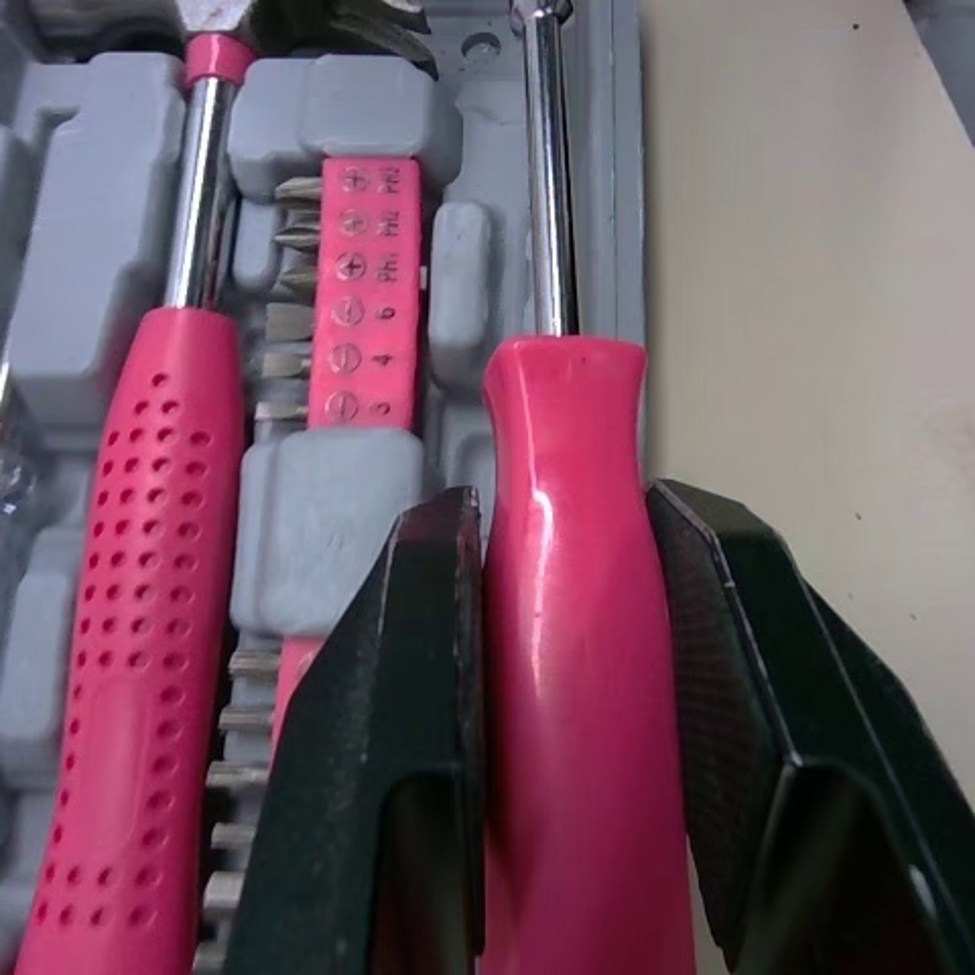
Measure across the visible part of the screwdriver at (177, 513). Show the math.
Real size ≈ 2.0 cm
Edge pixels: (92, 500), (235, 522)
Apparent size = √((235 - 92)² + (522 - 500)²) = 145 px
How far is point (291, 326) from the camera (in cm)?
12.6
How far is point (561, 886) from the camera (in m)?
0.07
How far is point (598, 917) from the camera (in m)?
0.07
